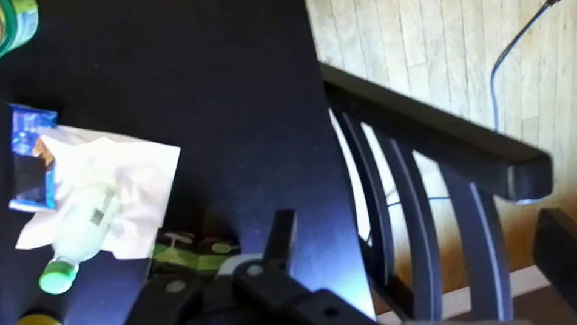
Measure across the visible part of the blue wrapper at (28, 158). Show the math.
True size ≈ 4.3 cm
Endpoints: (13, 158), (53, 158)
Apparent size = 53 - 13 = 40 px
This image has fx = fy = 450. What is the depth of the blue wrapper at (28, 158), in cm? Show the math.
Depth = focal length · true size / apparent size = 450 · 4.3 / 40 = 48.4 cm
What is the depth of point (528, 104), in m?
1.52
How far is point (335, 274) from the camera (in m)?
0.69
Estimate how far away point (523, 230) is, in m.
1.77
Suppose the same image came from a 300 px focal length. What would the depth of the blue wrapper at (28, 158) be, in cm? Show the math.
Depth = focal length · true size / apparent size = 300 · 4.3 / 40 = 32.2 cm
